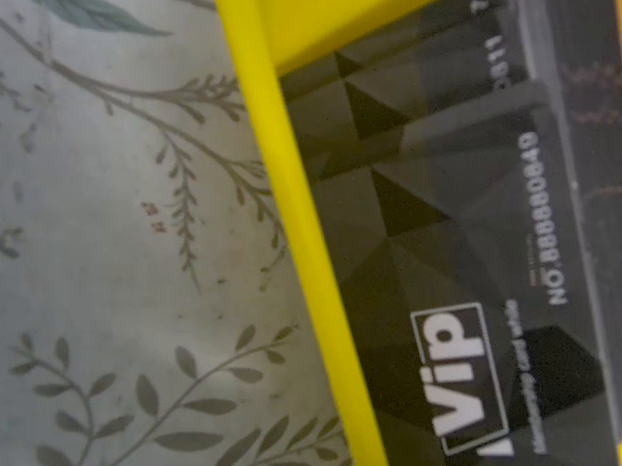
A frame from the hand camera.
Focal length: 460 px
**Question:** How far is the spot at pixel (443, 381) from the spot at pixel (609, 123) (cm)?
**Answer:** 5.6 centimeters

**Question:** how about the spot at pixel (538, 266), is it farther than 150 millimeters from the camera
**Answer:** no

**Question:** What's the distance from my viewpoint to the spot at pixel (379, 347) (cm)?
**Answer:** 9.1 centimeters

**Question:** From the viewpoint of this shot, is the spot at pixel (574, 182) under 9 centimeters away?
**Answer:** yes

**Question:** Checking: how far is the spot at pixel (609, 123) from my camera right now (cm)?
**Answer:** 8.1 centimeters

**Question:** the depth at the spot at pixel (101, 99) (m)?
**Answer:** 0.106 meters

